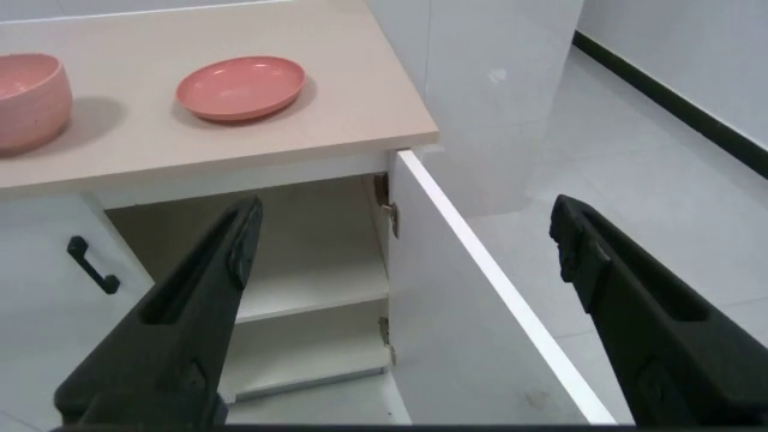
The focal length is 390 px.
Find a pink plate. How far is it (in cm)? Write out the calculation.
Position in the image: (241, 88)
Endpoints: (176, 96), (304, 80)
Span in pixels = sqrt((304 - 176)^2 + (96 - 80)^2) = 129 px
Actual span ≈ 16.5 cm
Distance = focal length * actual span / span in pixels = 390 * 16.5 / 129 = 49.9 cm
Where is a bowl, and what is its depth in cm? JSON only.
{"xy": [36, 91], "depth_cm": 41.6}
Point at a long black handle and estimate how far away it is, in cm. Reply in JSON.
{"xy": [108, 282], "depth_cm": 53.2}
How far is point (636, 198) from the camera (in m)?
1.41
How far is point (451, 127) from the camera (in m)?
1.17
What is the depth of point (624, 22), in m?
1.88
